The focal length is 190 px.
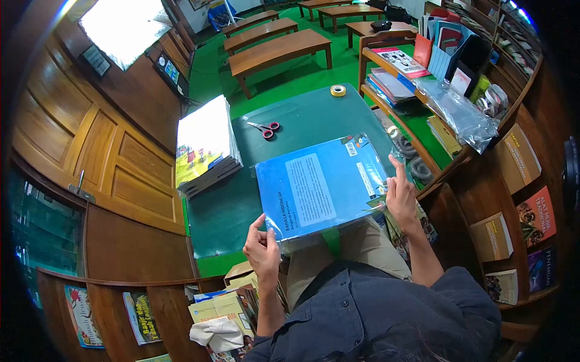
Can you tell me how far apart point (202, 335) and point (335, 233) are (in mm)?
597

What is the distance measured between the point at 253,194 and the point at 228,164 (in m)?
0.102

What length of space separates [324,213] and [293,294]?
1.012 ft

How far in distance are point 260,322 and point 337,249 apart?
354mm

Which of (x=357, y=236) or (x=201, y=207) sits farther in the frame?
(x=357, y=236)

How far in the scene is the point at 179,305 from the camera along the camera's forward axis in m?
0.578

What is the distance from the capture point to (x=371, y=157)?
419 mm

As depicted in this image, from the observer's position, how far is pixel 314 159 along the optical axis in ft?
1.474

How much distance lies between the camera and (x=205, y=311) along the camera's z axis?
45.5cm

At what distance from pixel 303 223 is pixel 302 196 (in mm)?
62

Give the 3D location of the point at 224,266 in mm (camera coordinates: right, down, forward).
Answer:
(-479, 578, 1140)

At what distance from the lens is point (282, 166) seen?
460mm

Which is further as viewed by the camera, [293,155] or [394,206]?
[293,155]

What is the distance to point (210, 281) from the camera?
74.6cm

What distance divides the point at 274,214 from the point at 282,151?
0.567ft

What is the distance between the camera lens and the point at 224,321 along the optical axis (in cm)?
42.9

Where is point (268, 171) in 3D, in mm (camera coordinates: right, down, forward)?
(-62, -31, 461)

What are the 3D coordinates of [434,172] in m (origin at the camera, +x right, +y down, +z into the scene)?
(0.685, -0.054, 0.702)

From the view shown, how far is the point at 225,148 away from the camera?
45.4cm

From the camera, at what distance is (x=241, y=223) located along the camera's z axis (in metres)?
0.438
